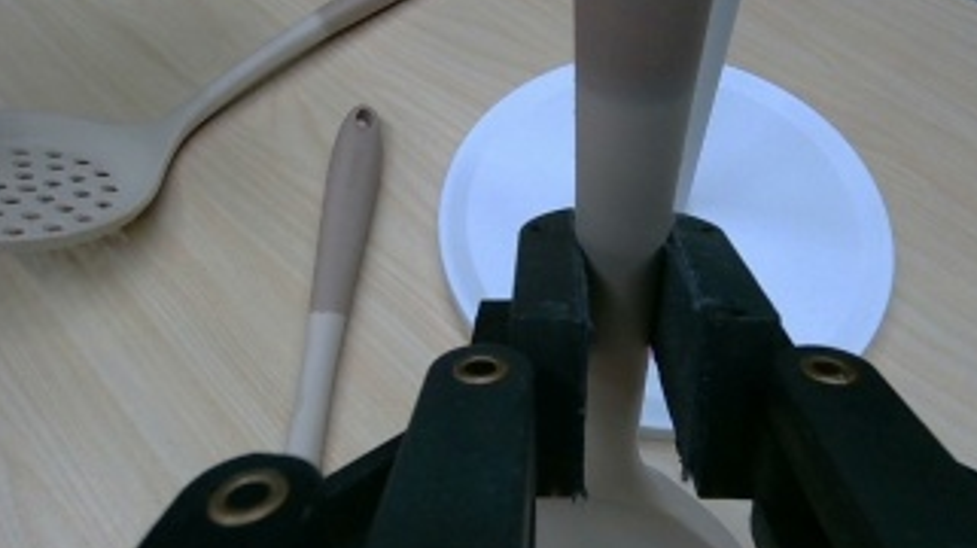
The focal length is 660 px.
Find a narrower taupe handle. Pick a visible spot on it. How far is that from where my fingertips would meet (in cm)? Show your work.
Where the fingertips would meet: pixel (611, 263), depth ≈ 11.2 cm
Narrower taupe handle: pixel (357, 150), depth ≈ 32.0 cm
Ahead = object depth - fingertip depth = 32.0 - 11.2 = 20.8 cm
Right of the fingertips ≈ -10.6 cm
Down from the fingertips ≈ -4.2 cm
Straight-line distance = √(ahead² + right² + down²) = √(20.8² + (-10.6)² + (-4.2)²) = 23.7 cm
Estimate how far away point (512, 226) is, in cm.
30.3
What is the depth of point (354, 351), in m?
0.28
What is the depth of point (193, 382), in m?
0.27
